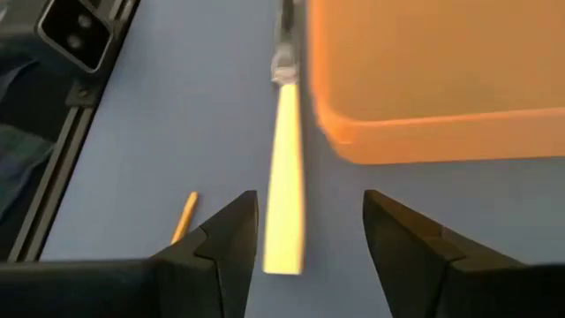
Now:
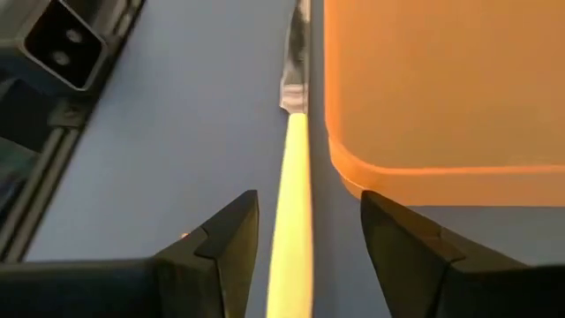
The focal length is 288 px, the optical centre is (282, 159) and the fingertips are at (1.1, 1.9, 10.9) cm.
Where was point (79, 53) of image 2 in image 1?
[89, 37]
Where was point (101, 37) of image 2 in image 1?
[106, 23]
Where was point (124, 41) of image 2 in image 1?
[127, 25]
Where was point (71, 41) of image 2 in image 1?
[82, 26]
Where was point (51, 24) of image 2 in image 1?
[62, 9]
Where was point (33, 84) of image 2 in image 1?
[50, 66]
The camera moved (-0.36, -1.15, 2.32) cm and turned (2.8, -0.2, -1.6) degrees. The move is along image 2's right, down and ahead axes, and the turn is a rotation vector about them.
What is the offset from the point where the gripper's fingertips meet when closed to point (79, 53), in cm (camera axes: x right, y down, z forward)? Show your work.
In image 1: (89, 37)
Lens distortion: small
With the camera's turn undone = (89, 37) rotated by (-2.8, 0.2, 1.6) degrees = (97, 48)
Disparity in x = 97 - 79 = 18 px
Pixels from centre = 97 - 282 = -185 px
Depth = (focal length × move right - pixels from centre × move ahead) / disparity = (288 × (-0.36) - (-185) × 2.32) / 18 = (-103.68 - (-429.2)) / 18 = 325.52 / 18 = 18.1 cm
Right of the camera ≈ -13.0 cm
Down from the camera ≈ -6.8 cm
Offset = (right, down, depth) - fingertips = (-13.0, -6.8, 18.1) - (1.1, 1.9, 10.9) = (-14.1, -8.7, 7.2) cm
Would the fingertips close on that exact spot? no
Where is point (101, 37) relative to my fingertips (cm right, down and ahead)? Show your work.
In image 1: (106, 23)
Lens distortion: small
With the camera's turn undone = (106, 23) rotated by (-2.8, 0.2, 1.6) degrees = (115, 35)
Disparity in x = 115 - 101 = 14 px
Pixels from centre = 115 - 282 = -167 px
Depth = (focal length × move right - pixels from centre × move ahead) / disparity = (288 × (-0.36) - (-167) × 2.32) / 14 = (-103.68 - (-387.44)) / 14 = 283.76 / 14 = 20.3 cm
Right of the camera ≈ -12.9 cm
Down from the camera ≈ -8.7 cm
Offset = (right, down, depth) - fingertips = (-12.9, -8.7, 20.3) - (1.1, 1.9, 10.9) = (-14.0, -10.6, 9.4) cm
Would the fingertips close on that exact spot? no
